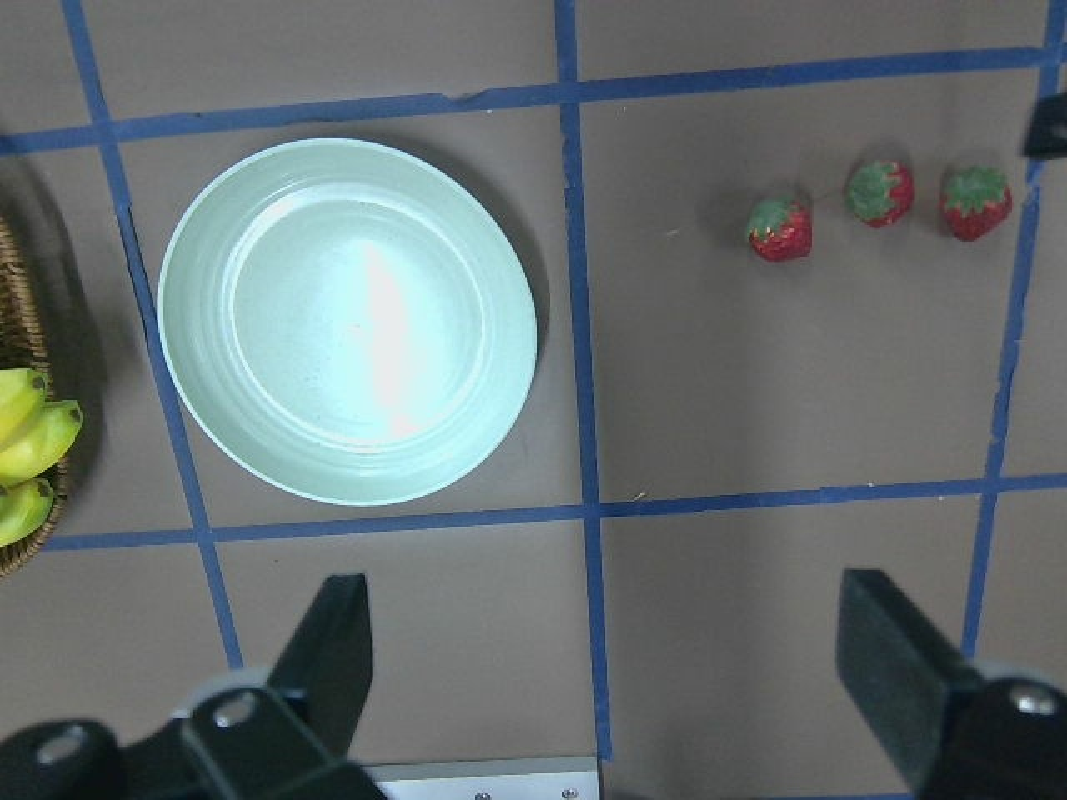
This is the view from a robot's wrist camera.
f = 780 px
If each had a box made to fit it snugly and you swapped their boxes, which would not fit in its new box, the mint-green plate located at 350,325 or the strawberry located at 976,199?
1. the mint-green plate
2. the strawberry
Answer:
1.
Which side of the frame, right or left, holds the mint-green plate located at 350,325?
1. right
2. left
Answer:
2.
